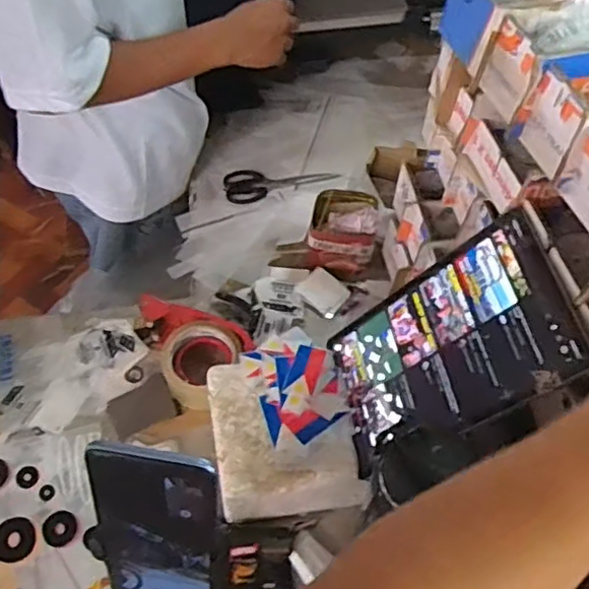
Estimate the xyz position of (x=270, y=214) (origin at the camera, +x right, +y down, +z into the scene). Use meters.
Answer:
(-0.038, -0.124, 1.012)

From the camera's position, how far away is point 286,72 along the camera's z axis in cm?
130.0

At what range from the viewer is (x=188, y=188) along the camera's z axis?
3.540ft

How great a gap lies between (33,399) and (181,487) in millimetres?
501

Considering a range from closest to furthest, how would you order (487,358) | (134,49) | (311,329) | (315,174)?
1. (487,358)
2. (134,49)
3. (311,329)
4. (315,174)

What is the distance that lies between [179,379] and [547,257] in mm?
445

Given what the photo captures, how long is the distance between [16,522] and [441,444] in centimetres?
49.3

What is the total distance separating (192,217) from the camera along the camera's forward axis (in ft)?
3.299

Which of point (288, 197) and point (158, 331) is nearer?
point (158, 331)

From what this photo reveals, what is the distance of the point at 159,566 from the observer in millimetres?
410

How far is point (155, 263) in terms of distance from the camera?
3.754ft

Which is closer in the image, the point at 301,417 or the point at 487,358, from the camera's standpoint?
the point at 487,358

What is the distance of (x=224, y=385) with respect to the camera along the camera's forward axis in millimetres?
670

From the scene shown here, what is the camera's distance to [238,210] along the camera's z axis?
40.59 inches

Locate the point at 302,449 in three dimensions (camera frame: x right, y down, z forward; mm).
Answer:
(7, 153, 636)

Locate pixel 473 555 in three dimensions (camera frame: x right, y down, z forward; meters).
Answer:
(0.084, 0.123, 0.307)

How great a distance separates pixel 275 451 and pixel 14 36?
508 millimetres

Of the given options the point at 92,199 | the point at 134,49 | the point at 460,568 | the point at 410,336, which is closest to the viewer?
the point at 460,568

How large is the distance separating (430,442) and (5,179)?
7.335 ft

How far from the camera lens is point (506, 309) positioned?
1.869 ft

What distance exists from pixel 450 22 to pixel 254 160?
50.4 cm

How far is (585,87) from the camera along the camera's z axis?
556mm

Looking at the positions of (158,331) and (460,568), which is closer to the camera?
(460,568)
